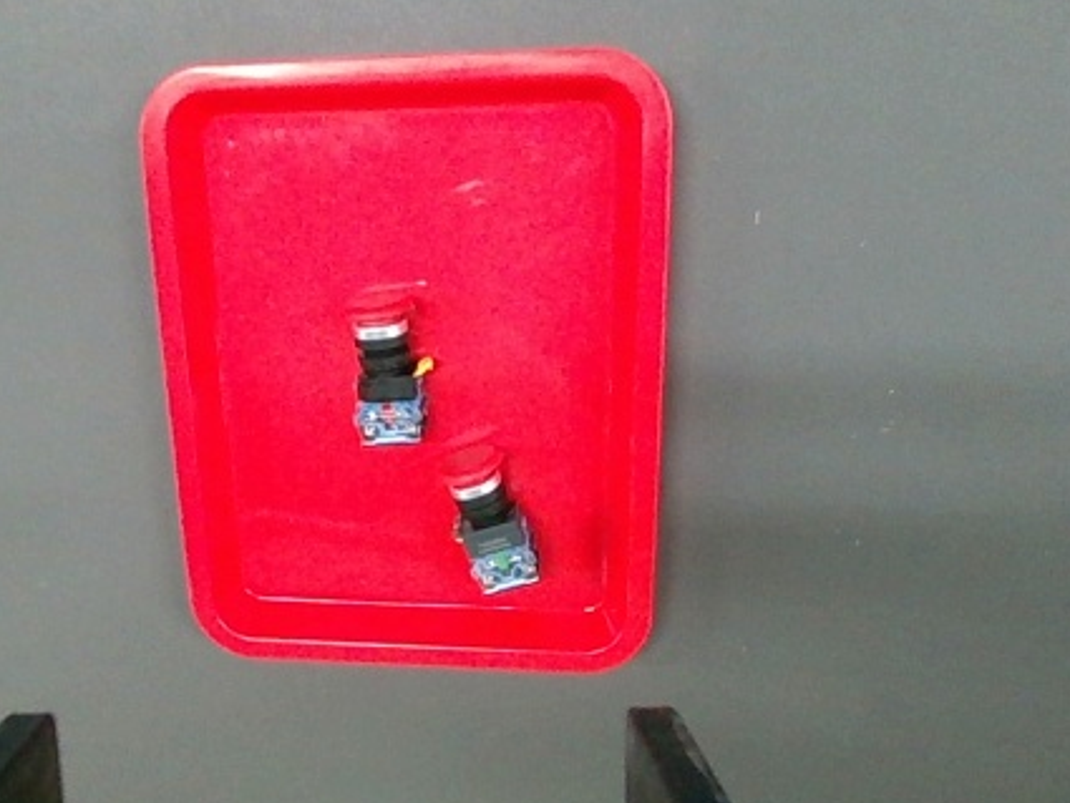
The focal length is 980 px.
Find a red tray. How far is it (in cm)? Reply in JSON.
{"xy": [487, 182], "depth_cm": 50.8}
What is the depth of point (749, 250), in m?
0.499
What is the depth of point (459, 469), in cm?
55.1
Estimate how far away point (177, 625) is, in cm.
61.3
